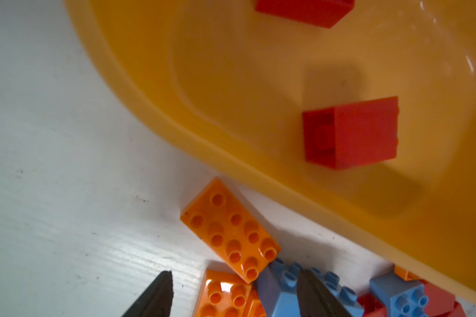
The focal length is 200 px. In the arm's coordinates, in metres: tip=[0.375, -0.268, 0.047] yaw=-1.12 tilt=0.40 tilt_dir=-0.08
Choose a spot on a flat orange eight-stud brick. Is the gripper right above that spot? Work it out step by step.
Flat orange eight-stud brick: at (230, 231)
Where the gripper would land: (225, 251)
Gap right in the picture ≈ 0.003 m
Gap up in the picture ≈ 0.012 m
Picture right, in the arm's axes = (cos(yaw), sin(yaw)) = (cos(-1.12), sin(-1.12)) = (0.436, -0.900)
Picture up, in the arm's axes = (-sin(yaw), cos(yaw)) = (0.900, 0.436)
Move = gap right × picture right + gap up × picture up = 0.003 × (0.436, -0.900) + 0.012 × (0.900, 0.436) = (0.012, 0.003) m
New position = tip + move = (0.375, -0.268) + (0.012, 0.003) = (0.387, -0.265) m
Distance to move = √(0.012² + 0.003²) = 0.012 m
Lined up (within 0.02 m)? 0.012 < 0.02, so yes
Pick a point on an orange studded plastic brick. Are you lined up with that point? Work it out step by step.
Orange studded plastic brick: at (221, 305)
Where the gripper would land: (225, 251)
Gap right in the picture ≈ -0.003 m
Gap up in the picture ≈ -0.038 m
Picture right, in the arm's axes = (cos(yaw), sin(yaw)) = (cos(-1.12), sin(-1.12)) = (0.436, -0.900)
Picture up, in the arm's axes = (-sin(yaw), cos(yaw)) = (0.900, 0.436)
Move = gap right × picture right + gap up × picture up = -0.003 × (0.436, -0.900) + (-0.038) × (0.900, 0.436) = (-0.036, -0.014) m
New position = tip + move = (0.375, -0.268) + (-0.036, -0.014) = (0.339, -0.282) m
Distance to move = √((-0.036)² + (-0.014)²) = 0.039 m
Lined up (within 0.02 m)? 0.039 ≥ 0.02, so no
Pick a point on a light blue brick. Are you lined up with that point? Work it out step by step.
Light blue brick: at (281, 303)
Where the gripper would land: (225, 251)
Gap right in the picture ≈ 0.029 m
Gap up in the picture ≈ -0.023 m
Picture right, in the arm's axes = (cos(yaw), sin(yaw)) = (cos(-1.12), sin(-1.12)) = (0.436, -0.900)
Picture up, in the arm's axes = (-sin(yaw), cos(yaw)) = (0.900, 0.436)
Move = gap right × picture right + gap up × picture up = 0.029 × (0.436, -0.900) + (-0.023) × (0.900, 0.436) = (-0.008, -0.036) m
New position = tip + move = (0.375, -0.268) + (-0.008, -0.036) = (0.367, -0.304) m
Distance to move = √((-0.008)² + (-0.036)²) = 0.037 m
Lined up (within 0.02 m)? 0.037 ≥ 0.02, so no
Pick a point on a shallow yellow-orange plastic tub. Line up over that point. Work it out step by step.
Shallow yellow-orange plastic tub: at (143, 98)
Where the gripper would land: (225, 251)
Gap right in the picture ≈ -0.031 m
Gap up in the picture ≈ 0.073 m
Picture right, in the arm's axes = (cos(yaw), sin(yaw)) = (cos(-1.12), sin(-1.12)) = (0.436, -0.900)
Picture up, in the arm's axes = (-sin(yaw), cos(yaw)) = (0.900, 0.436)
Move = gap right × picture right + gap up × picture up = -0.031 × (0.436, -0.900) + 0.073 × (0.900, 0.436) = (0.052, 0.060) m
New position = tip + move = (0.375, -0.268) + (0.052, 0.060) = (0.427, -0.208) m
Distance to move = √(0.052² + 0.060²) = 0.079 m
Lined up before the move (within 0.02 m)? 0.079 ≥ 0.02, so no
